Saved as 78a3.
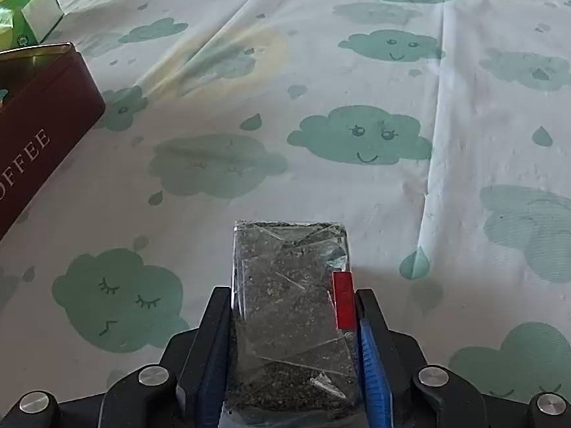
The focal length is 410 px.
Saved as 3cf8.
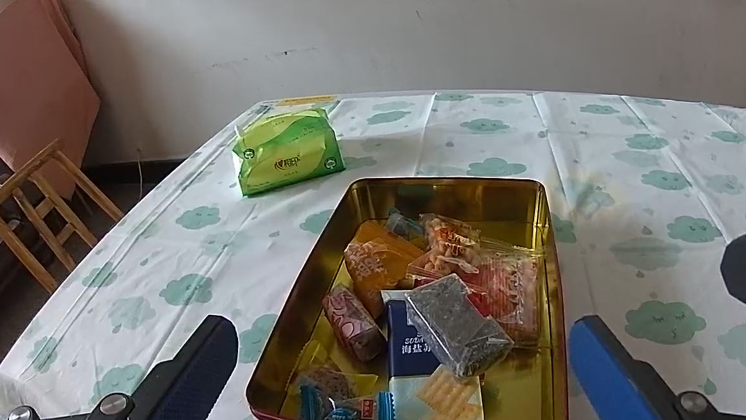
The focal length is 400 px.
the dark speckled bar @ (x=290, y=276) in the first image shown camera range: 11.5 cm
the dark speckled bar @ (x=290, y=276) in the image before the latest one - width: 3.3 cm
